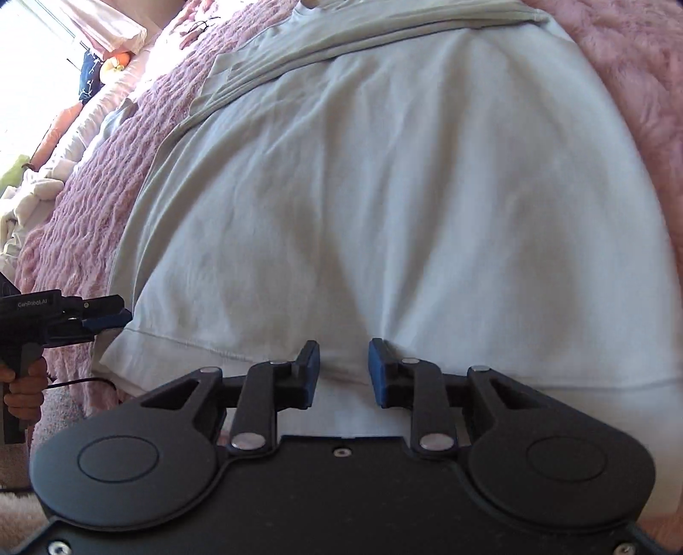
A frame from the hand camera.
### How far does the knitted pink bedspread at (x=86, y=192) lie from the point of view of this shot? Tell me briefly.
Close to 540 mm.

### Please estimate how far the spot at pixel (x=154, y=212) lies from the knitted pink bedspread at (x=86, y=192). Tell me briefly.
About 485 mm.

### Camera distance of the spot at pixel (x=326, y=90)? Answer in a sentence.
I'd say 236 mm.

